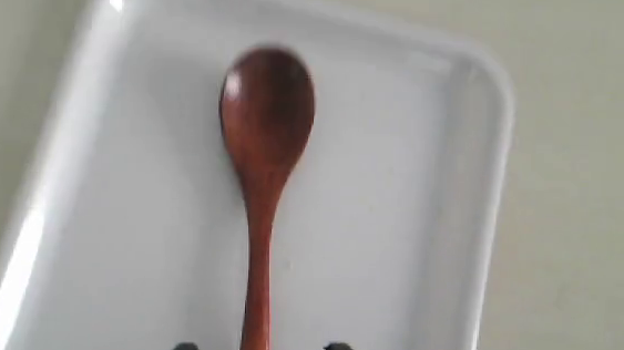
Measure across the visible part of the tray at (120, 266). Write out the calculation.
True span ≈ 20.5 cm
Opposite edges: (3, 243), (479, 319)
Span in pixels = √((479 − 3)² + (319 − 243)²) = 482 px
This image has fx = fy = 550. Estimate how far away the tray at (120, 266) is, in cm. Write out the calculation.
Distance = focal length × true span / span in pixels = 550 × 20.5 / 482 = 23.4 cm
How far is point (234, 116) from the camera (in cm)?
23.6
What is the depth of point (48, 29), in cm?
25.6
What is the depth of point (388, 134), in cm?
25.5
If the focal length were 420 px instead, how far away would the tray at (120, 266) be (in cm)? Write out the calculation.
Distance = focal length × true span / span in pixels = 420 × 20.5 / 482 = 17.9 cm
